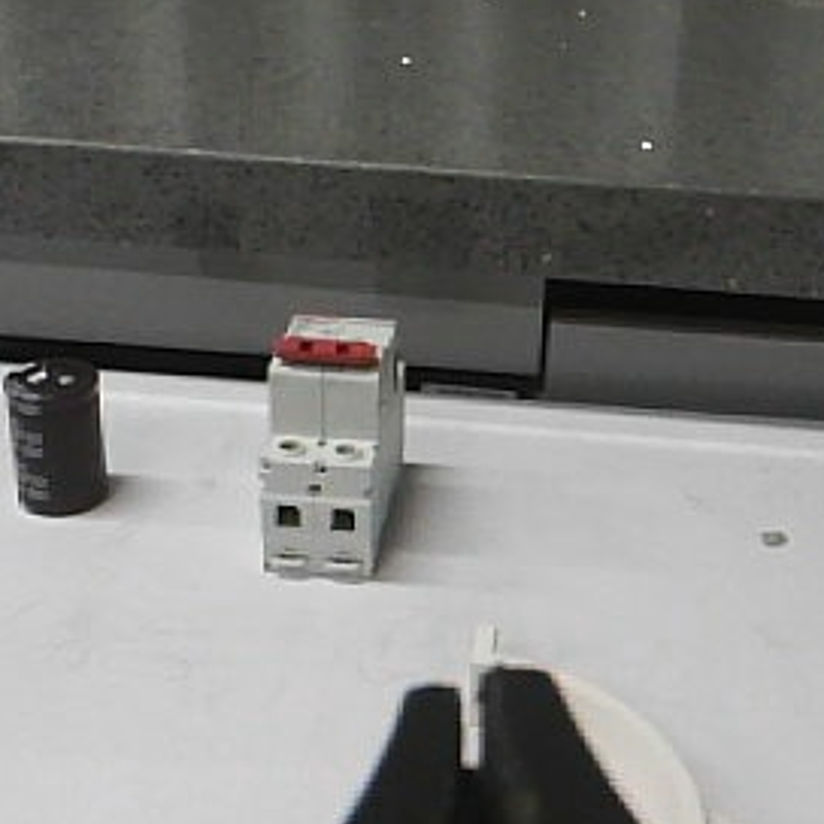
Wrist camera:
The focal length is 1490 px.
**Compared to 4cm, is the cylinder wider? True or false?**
false

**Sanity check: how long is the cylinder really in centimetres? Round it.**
~5cm

